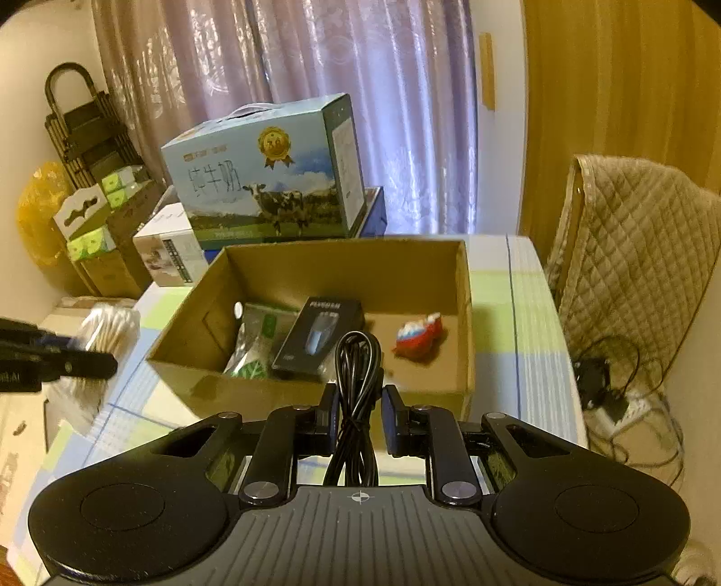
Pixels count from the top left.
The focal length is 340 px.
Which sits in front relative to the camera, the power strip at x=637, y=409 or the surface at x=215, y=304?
The surface at x=215, y=304
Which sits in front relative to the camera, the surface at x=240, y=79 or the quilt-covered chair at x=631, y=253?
The quilt-covered chair at x=631, y=253
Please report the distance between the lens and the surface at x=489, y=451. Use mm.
79 mm
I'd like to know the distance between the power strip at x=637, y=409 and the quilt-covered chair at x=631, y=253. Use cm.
37.5 cm
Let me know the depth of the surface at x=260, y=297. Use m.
0.515 m
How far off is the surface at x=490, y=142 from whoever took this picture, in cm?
84.6 cm
